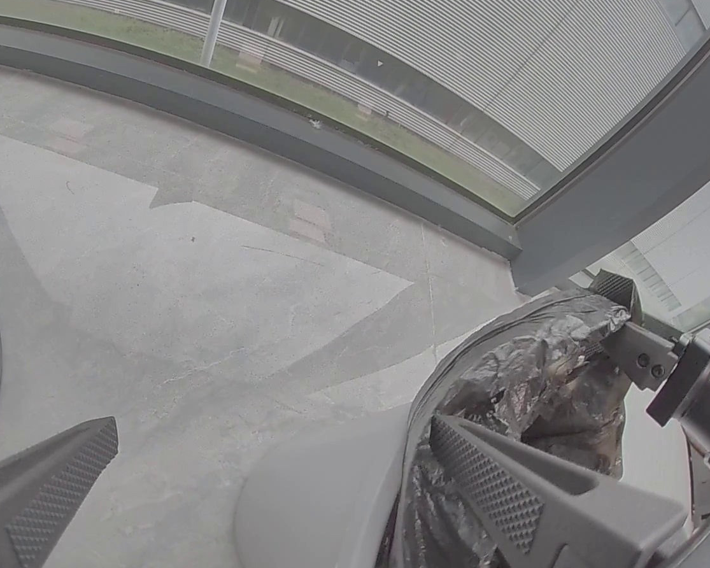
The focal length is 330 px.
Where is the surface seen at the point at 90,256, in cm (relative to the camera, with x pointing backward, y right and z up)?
(-27.7, -27.9, 2.6)

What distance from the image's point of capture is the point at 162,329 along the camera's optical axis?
295 mm

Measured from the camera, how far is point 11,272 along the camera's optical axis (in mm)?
218

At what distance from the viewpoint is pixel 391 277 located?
51.2cm

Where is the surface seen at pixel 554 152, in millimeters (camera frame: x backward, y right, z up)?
(-604, 408, 247)

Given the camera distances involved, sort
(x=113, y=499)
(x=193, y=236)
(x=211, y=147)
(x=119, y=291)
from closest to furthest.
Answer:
(x=113, y=499) < (x=119, y=291) < (x=193, y=236) < (x=211, y=147)

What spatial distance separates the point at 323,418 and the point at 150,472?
189mm

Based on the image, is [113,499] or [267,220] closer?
[113,499]

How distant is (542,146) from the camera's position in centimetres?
59.3

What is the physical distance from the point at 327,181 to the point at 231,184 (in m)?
0.170

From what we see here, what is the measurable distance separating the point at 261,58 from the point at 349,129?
0.195 metres

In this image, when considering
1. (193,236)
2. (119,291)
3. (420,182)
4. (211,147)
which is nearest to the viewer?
(119,291)

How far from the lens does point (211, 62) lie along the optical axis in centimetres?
42.9

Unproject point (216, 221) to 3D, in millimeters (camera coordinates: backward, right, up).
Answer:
(-386, -172, 78)

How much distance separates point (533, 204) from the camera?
70.4cm

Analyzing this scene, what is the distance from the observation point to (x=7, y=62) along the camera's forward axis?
26.9 cm

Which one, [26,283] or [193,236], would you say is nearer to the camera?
[26,283]

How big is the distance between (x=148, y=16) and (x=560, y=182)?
2.718 feet

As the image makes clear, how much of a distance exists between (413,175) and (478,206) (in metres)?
0.176

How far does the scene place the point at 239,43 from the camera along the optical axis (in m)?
0.413

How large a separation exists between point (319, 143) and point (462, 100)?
260mm

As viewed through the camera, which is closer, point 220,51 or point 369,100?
point 220,51

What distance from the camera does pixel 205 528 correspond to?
0.241 metres
